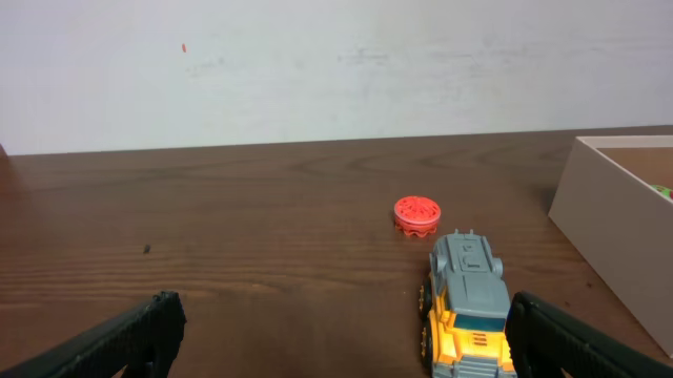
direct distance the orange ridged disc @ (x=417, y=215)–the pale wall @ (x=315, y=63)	31cm
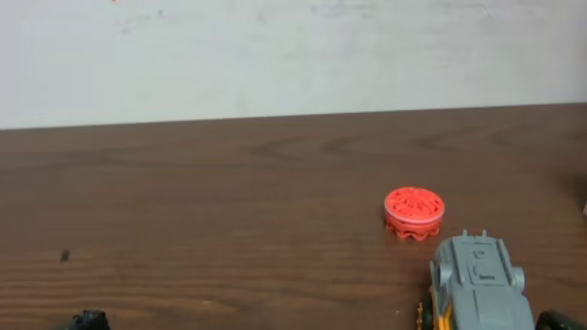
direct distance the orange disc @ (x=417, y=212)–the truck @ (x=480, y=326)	17cm
